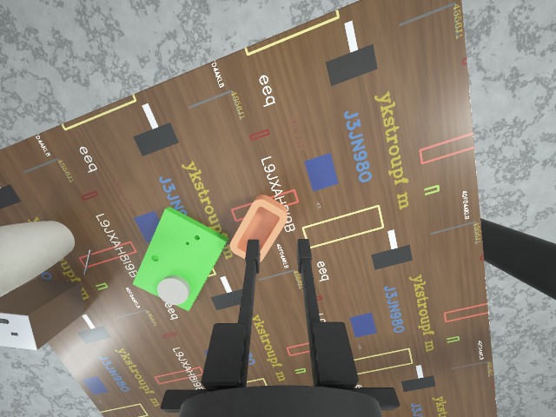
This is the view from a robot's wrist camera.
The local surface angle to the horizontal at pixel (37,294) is 90 deg.
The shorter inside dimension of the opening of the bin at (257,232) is 28 millimeters.
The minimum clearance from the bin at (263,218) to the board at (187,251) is 8 millimeters.
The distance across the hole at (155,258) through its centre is 10 millimeters.
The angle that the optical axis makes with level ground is 74 deg.
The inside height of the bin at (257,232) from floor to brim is 18 millimeters.
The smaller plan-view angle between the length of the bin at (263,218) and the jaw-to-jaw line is 59 deg.
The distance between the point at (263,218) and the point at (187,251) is 113 millimeters.
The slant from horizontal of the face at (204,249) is 0 deg.
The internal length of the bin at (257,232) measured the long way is 62 millimeters.
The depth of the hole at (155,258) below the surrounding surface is 4 millimeters.
